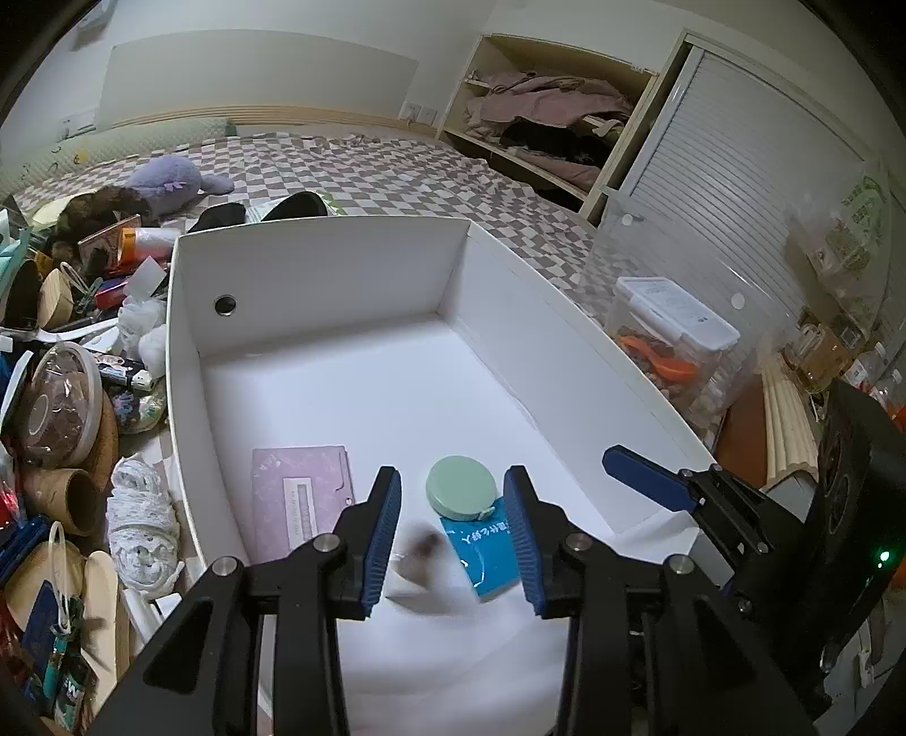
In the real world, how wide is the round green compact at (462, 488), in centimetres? Roughly 4.9 centimetres.
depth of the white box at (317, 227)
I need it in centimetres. Roughly 22.9 centimetres.
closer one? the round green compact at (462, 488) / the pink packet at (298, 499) The pink packet.
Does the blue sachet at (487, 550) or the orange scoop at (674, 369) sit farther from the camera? The orange scoop.
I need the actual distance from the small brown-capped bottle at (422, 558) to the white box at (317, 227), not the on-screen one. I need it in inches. Roughly 9.6 inches.
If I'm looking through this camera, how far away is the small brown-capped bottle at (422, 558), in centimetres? Roughly 20.2 centimetres.
